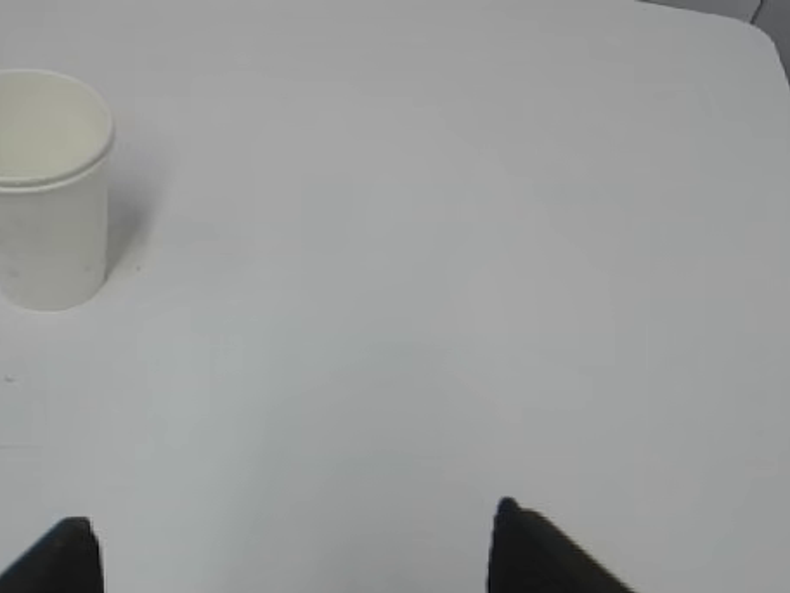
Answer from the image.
Is the cup at (x=30, y=188) beyond where the jaws end up after a 300 millimetres advance along their pointing direction? Yes or no?

No.

My hand camera: how far up or down to the cup at (x=30, y=188) from my aim, in millimeters?

Up: 4 millimetres.

If the gripper were to line up with the cup at (x=30, y=188), would it shift left or right?

Left.

